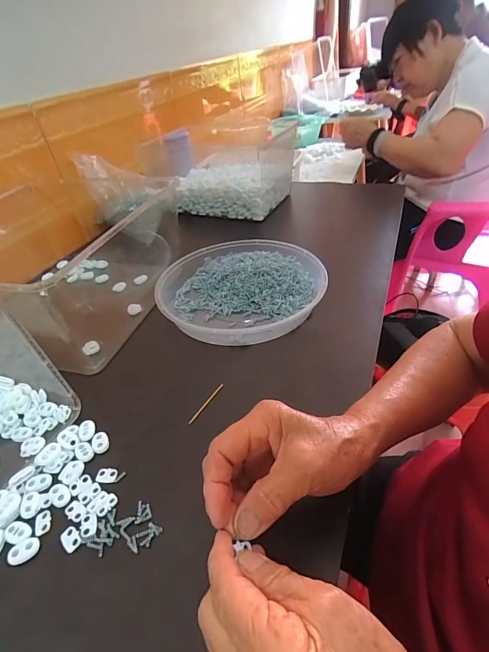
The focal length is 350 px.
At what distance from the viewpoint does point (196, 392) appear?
1.248 feet

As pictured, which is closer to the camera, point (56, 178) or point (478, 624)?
point (478, 624)

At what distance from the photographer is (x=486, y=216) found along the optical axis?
3.179 ft

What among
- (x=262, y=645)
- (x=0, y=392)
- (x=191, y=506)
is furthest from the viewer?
(x=0, y=392)

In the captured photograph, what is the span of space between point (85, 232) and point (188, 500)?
0.624 metres

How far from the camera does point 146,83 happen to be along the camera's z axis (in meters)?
0.860

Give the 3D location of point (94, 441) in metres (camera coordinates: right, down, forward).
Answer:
(-0.148, 0.114, 0.343)

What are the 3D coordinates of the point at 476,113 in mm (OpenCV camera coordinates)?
(612, -560, 917)

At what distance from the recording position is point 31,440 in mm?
343

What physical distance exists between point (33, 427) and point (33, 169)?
1.573 feet

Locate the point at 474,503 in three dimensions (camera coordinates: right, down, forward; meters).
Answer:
(0.162, 0.125, 0.245)

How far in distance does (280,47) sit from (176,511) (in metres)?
2.096

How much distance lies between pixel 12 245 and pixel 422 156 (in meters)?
1.014

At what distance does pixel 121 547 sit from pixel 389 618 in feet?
0.793

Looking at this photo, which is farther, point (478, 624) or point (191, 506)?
point (191, 506)

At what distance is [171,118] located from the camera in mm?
1020

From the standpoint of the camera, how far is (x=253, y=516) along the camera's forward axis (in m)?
0.217

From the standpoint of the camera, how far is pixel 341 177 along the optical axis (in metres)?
1.207

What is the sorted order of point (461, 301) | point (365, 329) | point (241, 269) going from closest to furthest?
point (365, 329)
point (241, 269)
point (461, 301)

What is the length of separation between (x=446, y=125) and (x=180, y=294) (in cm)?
88.6

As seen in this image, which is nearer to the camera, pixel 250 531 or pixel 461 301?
pixel 250 531

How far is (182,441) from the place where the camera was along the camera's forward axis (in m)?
0.338

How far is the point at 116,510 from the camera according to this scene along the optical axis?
11.47 inches
